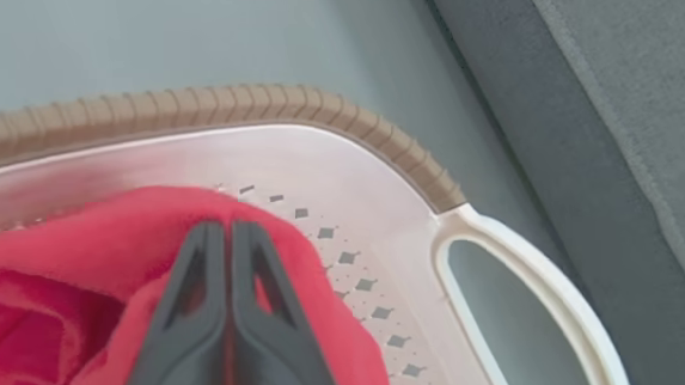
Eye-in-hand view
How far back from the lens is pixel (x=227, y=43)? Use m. 0.348
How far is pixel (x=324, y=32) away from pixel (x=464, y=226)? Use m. 0.255
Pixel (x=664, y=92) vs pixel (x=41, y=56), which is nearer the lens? pixel (x=41, y=56)
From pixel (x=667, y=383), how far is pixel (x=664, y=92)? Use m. 0.201
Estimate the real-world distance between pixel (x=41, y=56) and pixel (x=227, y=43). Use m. 0.118
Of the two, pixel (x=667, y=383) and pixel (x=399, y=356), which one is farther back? pixel (x=667, y=383)
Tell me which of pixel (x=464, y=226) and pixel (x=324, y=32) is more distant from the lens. pixel (x=324, y=32)
